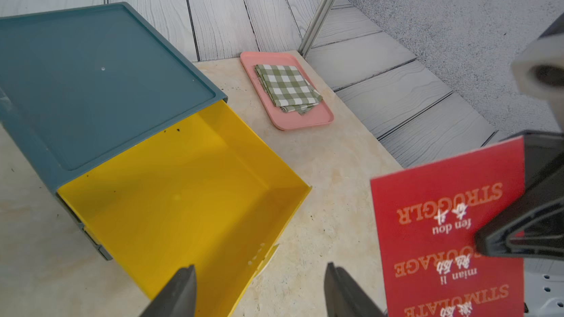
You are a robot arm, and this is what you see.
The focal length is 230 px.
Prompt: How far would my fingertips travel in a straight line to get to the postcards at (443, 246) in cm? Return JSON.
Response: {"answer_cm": 13.9}

